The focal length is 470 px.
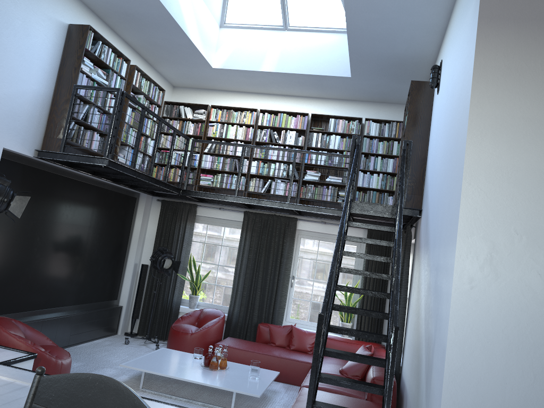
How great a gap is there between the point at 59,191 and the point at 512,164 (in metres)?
5.39

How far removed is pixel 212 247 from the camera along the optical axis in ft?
27.3

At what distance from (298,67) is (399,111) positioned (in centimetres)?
193

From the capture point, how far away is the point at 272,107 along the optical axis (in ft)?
27.6

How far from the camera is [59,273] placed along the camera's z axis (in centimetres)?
640

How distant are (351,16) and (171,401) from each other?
4738 mm

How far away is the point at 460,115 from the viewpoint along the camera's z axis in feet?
11.6

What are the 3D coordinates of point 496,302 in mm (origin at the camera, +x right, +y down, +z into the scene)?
(1411, 738, 2960)

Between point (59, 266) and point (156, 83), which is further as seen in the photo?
point (156, 83)

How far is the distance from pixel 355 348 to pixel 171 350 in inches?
106

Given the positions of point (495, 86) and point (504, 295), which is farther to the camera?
point (495, 86)

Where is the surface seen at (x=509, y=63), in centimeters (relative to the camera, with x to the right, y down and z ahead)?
(161, -82, 319)

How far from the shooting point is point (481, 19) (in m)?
3.28

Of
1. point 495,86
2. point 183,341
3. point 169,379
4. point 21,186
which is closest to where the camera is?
point 495,86

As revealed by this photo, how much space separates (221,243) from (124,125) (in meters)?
2.72

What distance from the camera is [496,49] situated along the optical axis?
3.22 meters

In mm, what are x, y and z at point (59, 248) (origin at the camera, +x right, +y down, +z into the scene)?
(-2865, 852, 6339)

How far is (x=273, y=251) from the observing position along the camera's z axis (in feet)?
25.8

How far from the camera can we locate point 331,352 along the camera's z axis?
400 centimetres

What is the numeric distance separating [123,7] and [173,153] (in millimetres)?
2891

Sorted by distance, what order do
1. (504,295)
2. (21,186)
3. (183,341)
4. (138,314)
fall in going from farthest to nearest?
(138,314)
(183,341)
(21,186)
(504,295)

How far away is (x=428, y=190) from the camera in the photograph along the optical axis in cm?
517

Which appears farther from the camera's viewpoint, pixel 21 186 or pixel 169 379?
pixel 169 379
